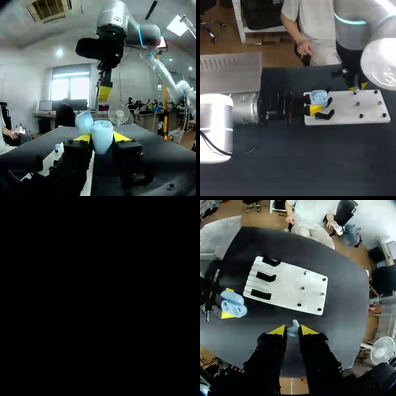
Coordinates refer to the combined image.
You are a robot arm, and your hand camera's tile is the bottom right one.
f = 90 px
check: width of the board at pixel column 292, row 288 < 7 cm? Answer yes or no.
No.

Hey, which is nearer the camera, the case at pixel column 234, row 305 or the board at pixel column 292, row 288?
case

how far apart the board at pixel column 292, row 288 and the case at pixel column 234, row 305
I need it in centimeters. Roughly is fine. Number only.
21

